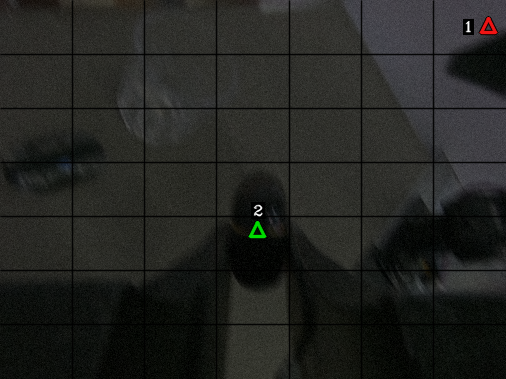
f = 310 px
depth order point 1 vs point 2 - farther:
point 1
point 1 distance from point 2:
63.7 centimetres
